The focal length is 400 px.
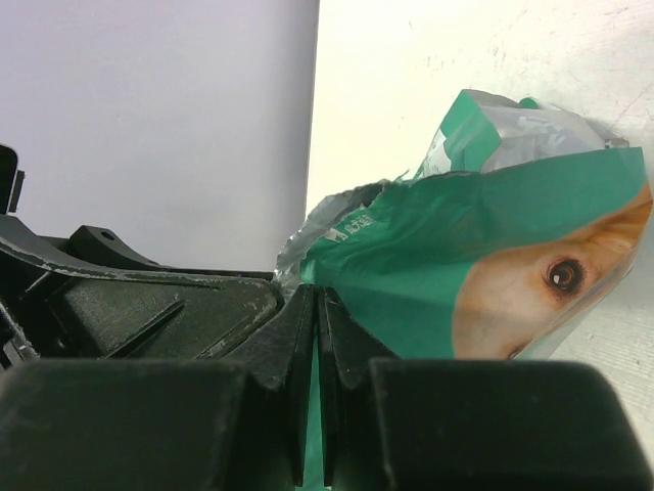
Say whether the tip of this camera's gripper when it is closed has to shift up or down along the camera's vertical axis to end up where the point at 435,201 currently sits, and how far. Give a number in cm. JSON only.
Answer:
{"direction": "up", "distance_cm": 3.4}

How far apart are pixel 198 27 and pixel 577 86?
50.8cm

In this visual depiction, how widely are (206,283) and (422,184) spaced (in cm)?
8.7

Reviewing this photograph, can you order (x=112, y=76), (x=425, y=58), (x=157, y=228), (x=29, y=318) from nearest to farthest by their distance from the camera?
(x=29, y=318)
(x=425, y=58)
(x=112, y=76)
(x=157, y=228)

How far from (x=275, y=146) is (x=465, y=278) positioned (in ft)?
1.916

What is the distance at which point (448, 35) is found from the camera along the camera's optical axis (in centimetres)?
46.3

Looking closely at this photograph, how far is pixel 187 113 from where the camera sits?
59.9 centimetres

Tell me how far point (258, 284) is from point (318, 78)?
22.73 inches

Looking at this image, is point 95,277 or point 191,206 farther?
point 191,206

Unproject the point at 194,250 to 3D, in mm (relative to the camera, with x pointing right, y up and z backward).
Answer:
(-207, -10, -638)

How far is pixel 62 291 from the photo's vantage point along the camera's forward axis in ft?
0.510

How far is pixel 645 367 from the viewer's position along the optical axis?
33.0cm

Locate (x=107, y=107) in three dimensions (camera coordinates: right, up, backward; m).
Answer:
(-0.290, 0.182, -0.533)

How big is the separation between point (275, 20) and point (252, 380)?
73.9 cm

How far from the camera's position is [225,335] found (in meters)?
0.147

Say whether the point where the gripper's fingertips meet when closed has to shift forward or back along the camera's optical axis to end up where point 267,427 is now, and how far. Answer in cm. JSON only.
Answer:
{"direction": "back", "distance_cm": 10.1}

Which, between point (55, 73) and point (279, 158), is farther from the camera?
point (279, 158)

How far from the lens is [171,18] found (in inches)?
22.28

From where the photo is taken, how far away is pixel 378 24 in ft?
1.790

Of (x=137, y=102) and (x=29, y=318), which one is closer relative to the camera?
(x=29, y=318)

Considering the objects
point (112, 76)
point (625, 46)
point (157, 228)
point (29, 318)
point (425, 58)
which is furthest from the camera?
point (157, 228)

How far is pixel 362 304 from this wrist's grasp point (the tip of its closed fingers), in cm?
1.8

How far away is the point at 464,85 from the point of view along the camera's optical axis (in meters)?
0.449

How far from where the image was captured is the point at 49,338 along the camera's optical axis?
0.486ft

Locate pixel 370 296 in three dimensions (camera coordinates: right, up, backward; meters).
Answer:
(0.017, -0.020, -0.153)

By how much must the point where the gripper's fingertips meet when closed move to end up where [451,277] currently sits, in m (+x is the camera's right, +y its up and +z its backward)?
(0.054, 0.005, -0.013)

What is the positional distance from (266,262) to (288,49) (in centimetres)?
37.1
